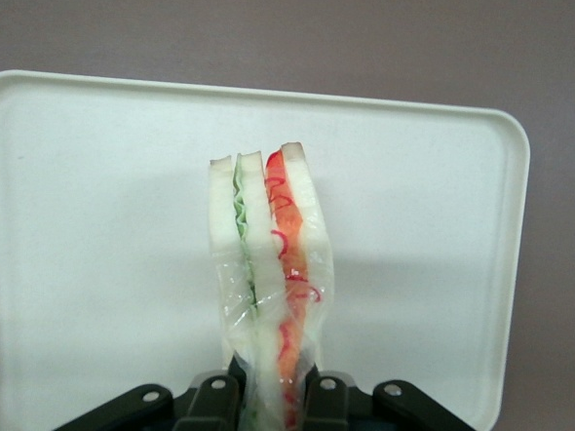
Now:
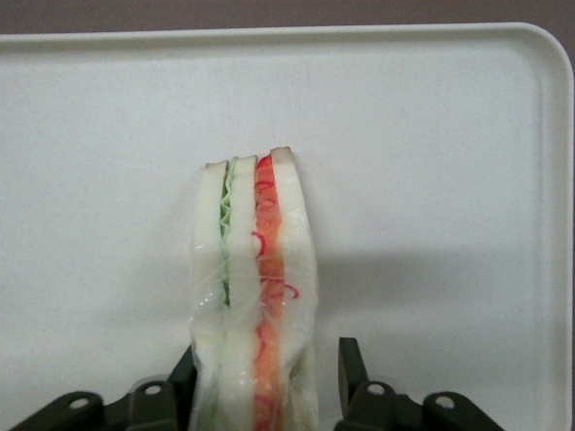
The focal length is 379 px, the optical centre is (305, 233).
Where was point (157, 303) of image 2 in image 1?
[205, 286]
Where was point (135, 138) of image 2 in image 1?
[205, 162]
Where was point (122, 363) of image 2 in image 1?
[173, 328]
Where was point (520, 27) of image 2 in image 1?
[496, 113]
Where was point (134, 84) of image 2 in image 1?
[209, 122]
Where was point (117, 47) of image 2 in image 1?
[199, 93]
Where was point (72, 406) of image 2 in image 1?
on the gripper
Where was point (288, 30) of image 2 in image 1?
[328, 96]
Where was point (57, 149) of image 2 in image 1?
[146, 164]
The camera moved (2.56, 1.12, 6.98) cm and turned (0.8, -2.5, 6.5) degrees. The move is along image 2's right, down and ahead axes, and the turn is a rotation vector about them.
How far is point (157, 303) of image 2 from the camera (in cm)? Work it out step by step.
Match in image 1: (205, 286)
Lens distortion: small
Corrected for the turn = (205, 286) rotated by (-0.8, 2.5, -6.5) degrees = (229, 301)
Shift in x = 229 - 157 = 72 px
Pixels from centre = 229 - 305 = -76 px
Depth = (focal length · move right - pixels from centre · move ahead) / shift = (379 · 2.56 - (-76) · 6.98) / 72 = (970.24 - (-530.48)) / 72 = 1500.72 / 72 = 20.8 cm
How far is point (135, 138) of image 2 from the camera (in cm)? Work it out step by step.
Match in image 1: (205, 162)
Lens distortion: small
Corrected for the turn = (205, 162) rotated by (-0.8, 2.5, -6.5) degrees = (216, 179)
Shift in x = 216 - 135 = 81 px
Pixels from centre = 216 - 305 = -89 px
Depth = (focal length · move right - pixels from centre · move ahead) / shift = (379 · 2.56 - (-89) · 6.98) / 81 = (970.24 - (-621.22)) / 81 = 1591.46 / 81 = 19.6 cm
